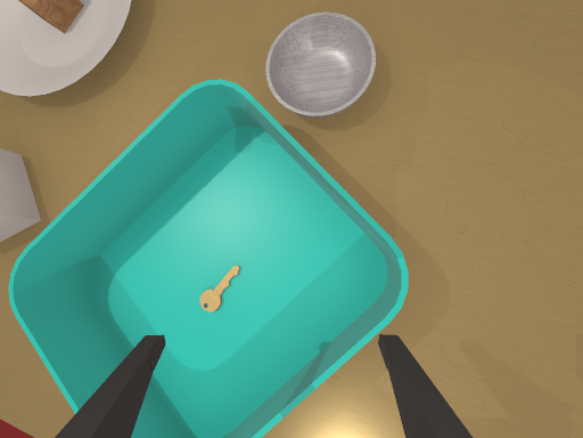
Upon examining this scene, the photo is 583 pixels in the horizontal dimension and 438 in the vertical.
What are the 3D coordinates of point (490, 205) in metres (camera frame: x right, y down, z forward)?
(0.153, -0.010, 0.252)

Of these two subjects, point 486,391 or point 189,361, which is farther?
point 189,361

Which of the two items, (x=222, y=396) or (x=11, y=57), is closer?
(x=222, y=396)

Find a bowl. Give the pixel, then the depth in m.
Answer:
(320, 64), 0.286 m

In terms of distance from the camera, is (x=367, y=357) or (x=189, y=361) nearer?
(x=367, y=357)

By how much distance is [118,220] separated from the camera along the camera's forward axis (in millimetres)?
284

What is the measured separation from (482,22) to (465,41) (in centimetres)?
2.1

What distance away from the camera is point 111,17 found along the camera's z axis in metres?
0.33

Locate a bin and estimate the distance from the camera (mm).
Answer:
(183, 245), 291 mm

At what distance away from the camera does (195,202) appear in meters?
0.29

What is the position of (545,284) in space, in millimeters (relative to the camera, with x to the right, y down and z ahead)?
(186, 48, 239)

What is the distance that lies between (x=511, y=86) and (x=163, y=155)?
282 mm

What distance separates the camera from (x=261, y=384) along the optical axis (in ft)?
0.87

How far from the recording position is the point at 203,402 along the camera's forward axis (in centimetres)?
27.1

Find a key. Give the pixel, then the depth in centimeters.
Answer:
(216, 292), 27.6 centimeters

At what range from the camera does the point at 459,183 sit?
0.847 feet

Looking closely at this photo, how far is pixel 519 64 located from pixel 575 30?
4.8 centimetres

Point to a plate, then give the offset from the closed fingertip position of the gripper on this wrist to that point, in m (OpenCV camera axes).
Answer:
(52, 50), offset (-0.241, -0.228, 0.197)

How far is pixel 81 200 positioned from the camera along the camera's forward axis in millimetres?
233

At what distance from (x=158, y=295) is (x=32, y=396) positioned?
157 mm

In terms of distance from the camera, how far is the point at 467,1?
27.4 centimetres
